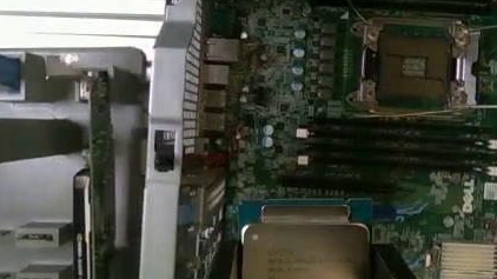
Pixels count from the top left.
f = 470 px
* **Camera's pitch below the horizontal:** 86°
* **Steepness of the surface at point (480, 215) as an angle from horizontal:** 1°
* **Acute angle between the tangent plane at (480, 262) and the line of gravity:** 86°
